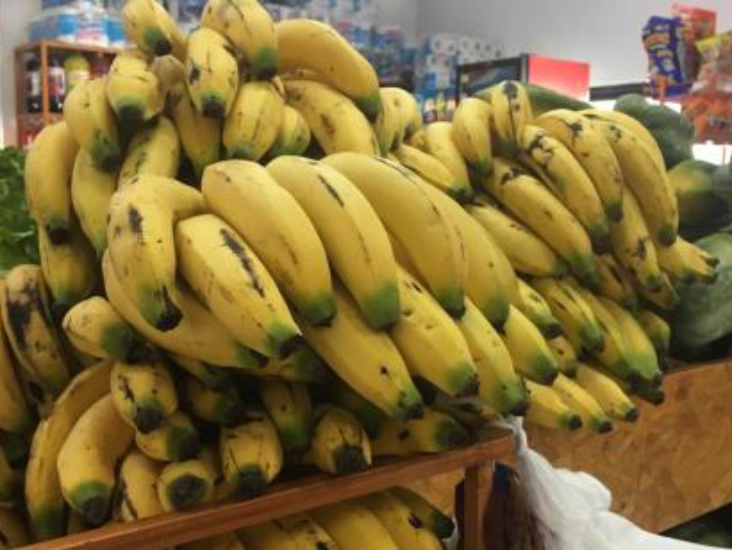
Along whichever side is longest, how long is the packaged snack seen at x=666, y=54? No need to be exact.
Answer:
0.2 m
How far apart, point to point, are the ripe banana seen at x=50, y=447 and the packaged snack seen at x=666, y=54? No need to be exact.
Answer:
3.1 m
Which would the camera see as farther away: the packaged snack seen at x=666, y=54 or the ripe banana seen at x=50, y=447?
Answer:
the packaged snack
